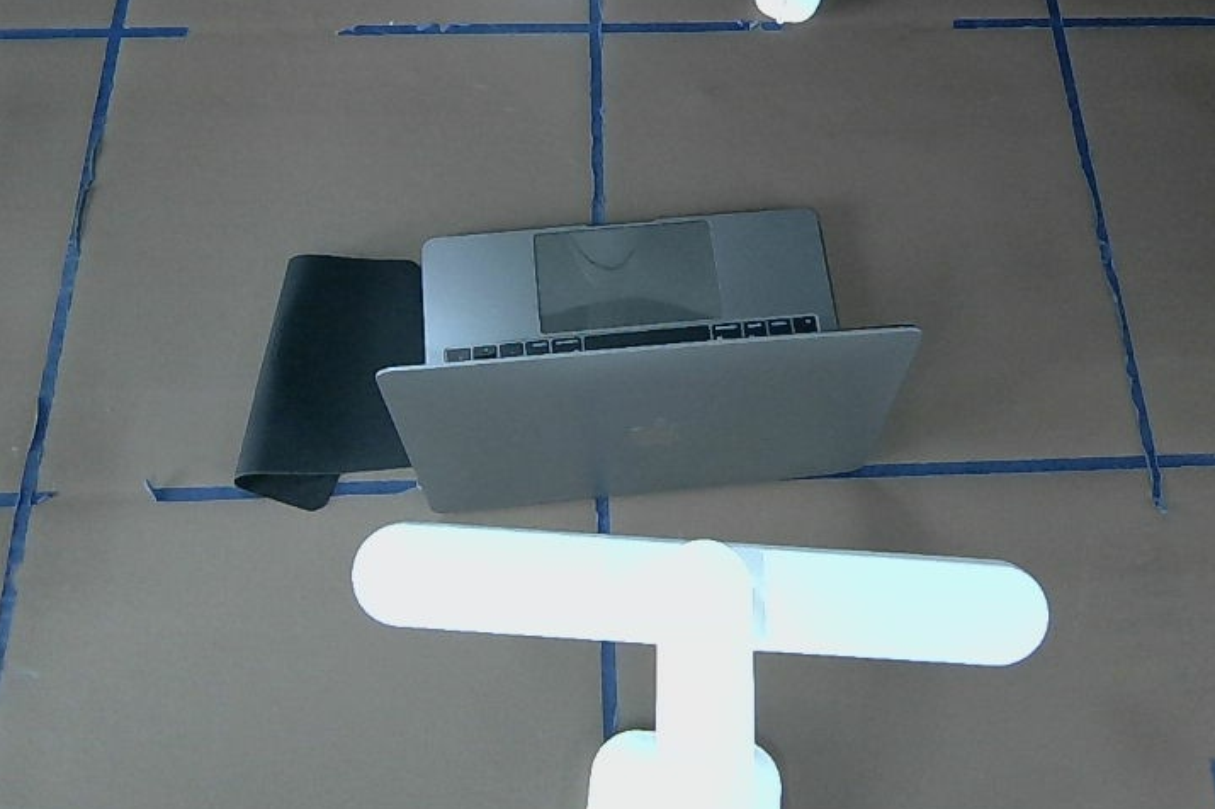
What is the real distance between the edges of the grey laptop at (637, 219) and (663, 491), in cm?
21.6
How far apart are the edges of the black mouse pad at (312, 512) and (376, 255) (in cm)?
19.8
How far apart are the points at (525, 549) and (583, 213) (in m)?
0.49
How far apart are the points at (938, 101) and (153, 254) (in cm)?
63.5
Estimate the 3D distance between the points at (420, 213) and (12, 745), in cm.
45.4
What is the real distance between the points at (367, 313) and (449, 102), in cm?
20.1
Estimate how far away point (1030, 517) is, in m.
0.84
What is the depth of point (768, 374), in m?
0.68
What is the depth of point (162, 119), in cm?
94.1
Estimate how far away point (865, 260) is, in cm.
91.9
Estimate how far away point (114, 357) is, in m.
0.85
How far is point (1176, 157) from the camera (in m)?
0.97
